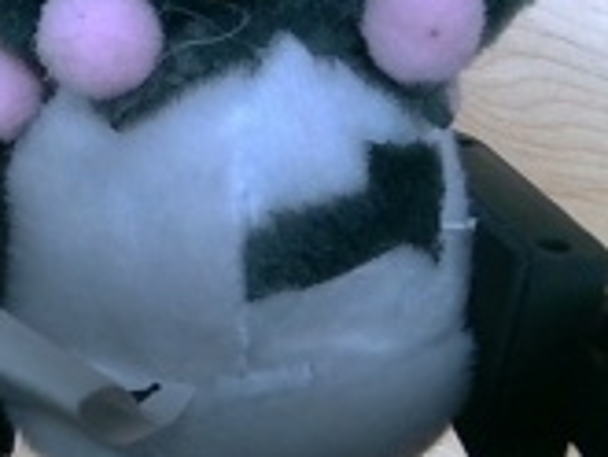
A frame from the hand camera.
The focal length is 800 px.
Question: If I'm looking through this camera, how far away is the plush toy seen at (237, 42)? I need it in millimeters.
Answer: Somewhere near 72 millimeters.

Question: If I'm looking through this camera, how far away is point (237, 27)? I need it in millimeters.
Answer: Somewhere near 72 millimeters.

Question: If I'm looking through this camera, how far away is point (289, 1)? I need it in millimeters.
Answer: Somewhere near 72 millimeters.

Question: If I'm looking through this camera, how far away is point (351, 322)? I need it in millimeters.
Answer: Somewhere near 76 millimeters.

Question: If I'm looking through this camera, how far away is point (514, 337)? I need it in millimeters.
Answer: Somewhere near 82 millimeters.

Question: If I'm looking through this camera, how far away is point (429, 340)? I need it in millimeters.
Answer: Somewhere near 81 millimeters.

